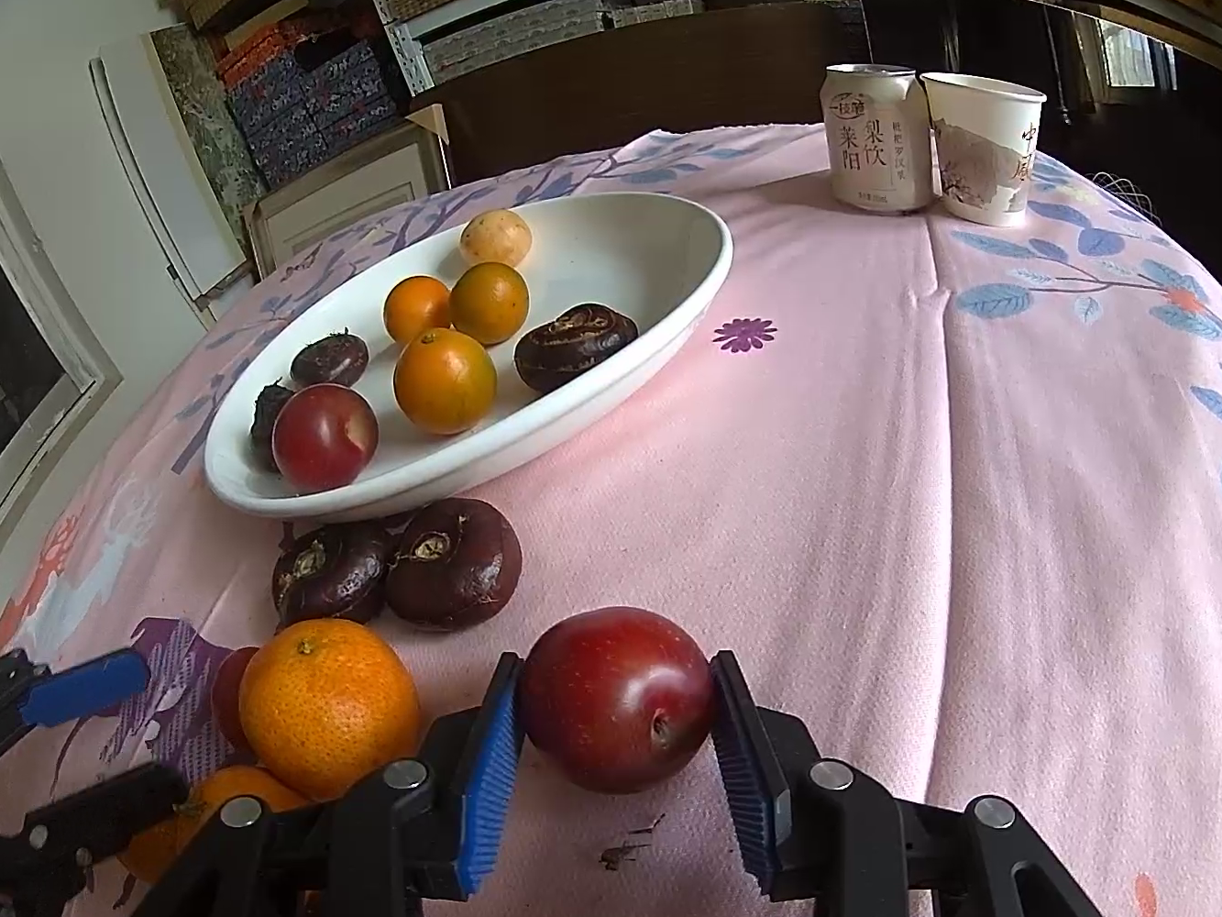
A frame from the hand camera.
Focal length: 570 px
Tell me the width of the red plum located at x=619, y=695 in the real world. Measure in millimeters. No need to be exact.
38
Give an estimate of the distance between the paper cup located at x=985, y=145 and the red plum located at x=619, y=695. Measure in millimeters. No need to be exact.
315
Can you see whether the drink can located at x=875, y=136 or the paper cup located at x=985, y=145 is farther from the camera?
drink can
